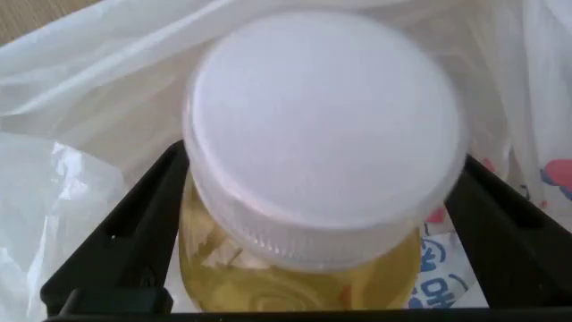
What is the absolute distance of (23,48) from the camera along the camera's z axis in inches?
8.95

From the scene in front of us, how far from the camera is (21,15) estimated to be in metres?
0.241

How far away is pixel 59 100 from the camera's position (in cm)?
20.9

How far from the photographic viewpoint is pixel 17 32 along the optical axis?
0.766 feet
